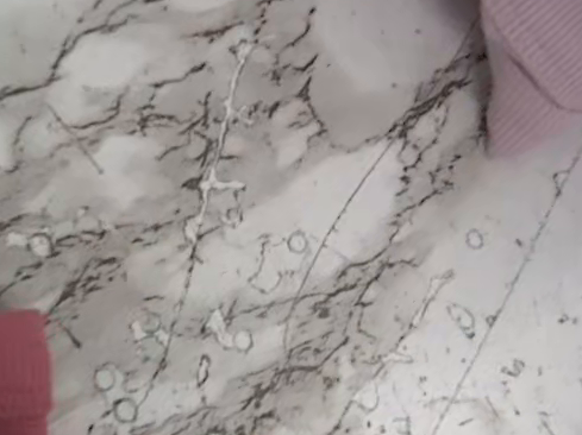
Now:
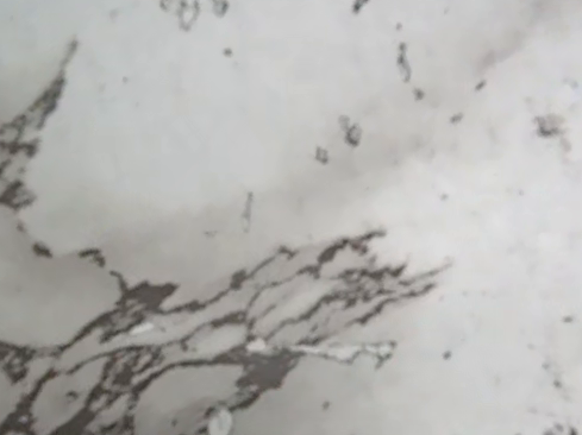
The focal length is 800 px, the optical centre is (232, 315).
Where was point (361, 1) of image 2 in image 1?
out of view
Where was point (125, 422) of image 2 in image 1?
out of view
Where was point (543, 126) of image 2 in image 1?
out of view
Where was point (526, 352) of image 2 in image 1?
out of view
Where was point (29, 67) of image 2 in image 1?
out of view
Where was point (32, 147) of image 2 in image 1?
out of view
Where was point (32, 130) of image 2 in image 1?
out of view
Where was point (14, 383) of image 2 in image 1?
out of view
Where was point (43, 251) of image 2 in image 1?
out of view
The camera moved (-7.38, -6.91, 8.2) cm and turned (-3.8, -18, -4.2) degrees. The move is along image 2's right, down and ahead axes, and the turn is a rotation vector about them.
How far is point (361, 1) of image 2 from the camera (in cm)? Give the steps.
Match in image 1: out of view, so can't triangulate
Depth by eye ~ 11.3 cm
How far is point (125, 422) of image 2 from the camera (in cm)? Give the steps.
Match in image 1: out of view, so can't triangulate
Depth by eye ~ 10.5 cm
